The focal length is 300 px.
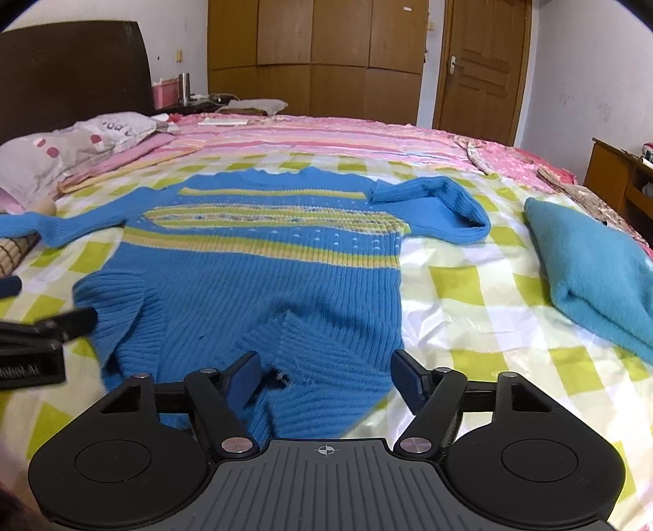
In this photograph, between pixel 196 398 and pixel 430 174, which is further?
pixel 430 174

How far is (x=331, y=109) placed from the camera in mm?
2087

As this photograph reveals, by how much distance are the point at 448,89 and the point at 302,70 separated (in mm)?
1399

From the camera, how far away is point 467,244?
0.360 m

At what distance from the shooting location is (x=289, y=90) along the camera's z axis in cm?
200.0

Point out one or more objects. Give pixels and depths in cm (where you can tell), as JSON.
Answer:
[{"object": "wooden cabinet", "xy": [620, 180]}, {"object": "folded teal garment", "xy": [596, 270]}, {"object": "green-checked plastic cover", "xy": [469, 339], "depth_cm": 24.5}]

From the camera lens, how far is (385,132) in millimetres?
946

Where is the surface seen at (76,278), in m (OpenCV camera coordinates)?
(-0.305, -0.004, 0.275)

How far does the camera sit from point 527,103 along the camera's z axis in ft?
7.250

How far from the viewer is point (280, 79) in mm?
1946

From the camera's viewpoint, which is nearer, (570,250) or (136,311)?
(136,311)

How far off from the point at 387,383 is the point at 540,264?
0.305 metres

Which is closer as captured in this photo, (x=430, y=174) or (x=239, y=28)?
(x=430, y=174)

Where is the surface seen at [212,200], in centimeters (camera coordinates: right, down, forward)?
(-17.1, -12.0, 41.5)

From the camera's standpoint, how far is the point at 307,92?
2010 millimetres

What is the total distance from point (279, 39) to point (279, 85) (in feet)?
1.297

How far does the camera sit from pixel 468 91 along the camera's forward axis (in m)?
2.267

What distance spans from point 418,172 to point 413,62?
1.902 metres
